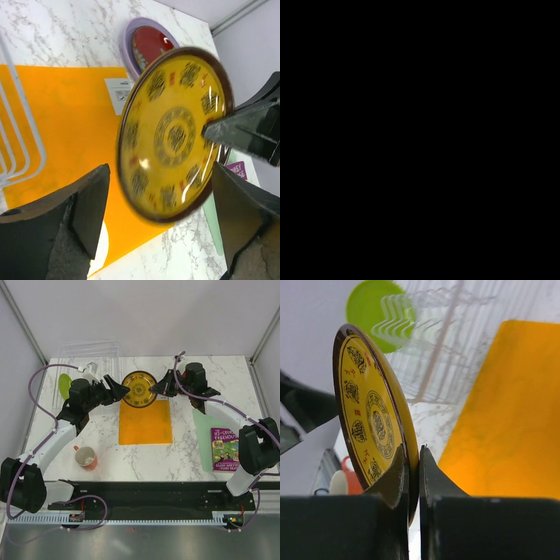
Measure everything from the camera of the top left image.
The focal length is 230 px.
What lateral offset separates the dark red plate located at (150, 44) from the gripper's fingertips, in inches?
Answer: 1.0 inches to the left or so.
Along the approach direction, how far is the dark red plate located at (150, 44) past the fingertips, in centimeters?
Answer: Around 41.7 centimeters to go.
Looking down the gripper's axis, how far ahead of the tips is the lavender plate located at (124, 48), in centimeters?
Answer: Something like 34.6 centimeters.
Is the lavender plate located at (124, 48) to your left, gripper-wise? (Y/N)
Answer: Y
